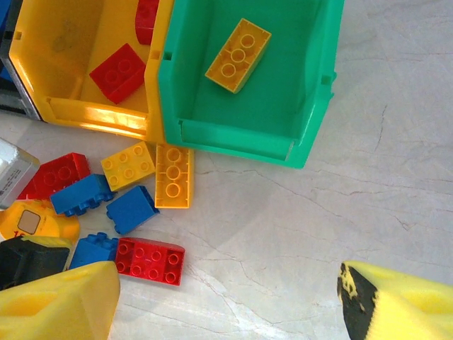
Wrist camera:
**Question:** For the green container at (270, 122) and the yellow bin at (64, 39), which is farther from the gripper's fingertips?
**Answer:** The yellow bin.

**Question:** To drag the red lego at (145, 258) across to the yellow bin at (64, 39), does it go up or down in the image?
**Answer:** Up.

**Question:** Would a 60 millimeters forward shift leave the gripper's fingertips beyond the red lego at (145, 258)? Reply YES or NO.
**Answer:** NO.

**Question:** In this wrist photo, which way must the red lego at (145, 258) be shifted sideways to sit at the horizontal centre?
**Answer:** Right.

